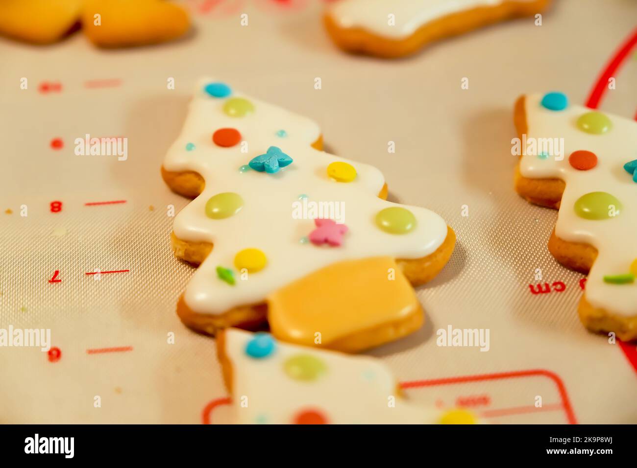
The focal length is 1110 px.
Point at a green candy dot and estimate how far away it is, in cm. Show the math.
Pixel: (598, 205)
Edge pixels: (575, 206), (621, 205)
Apparent span = sqrt((621 - 575)**2 + (206 - 205)**2) = 46 px
Physical span ~ 1.2 cm
Distance = focal length * physical span / apparent span = 1110 * 1.2 / 46 = 29.0 cm
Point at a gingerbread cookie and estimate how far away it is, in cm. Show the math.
Pixel: (292, 230)
Edge pixels: (174, 143), (419, 326)
Apparent span = sqrt((419 - 174)**2 + (326 - 143)**2) = 306 px
Physical span ~ 7.9 cm
Distance = focal length * physical span / apparent span = 1110 * 7.9 / 306 = 28.7 cm
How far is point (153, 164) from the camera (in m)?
0.33
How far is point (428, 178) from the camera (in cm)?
32.2
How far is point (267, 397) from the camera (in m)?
0.26
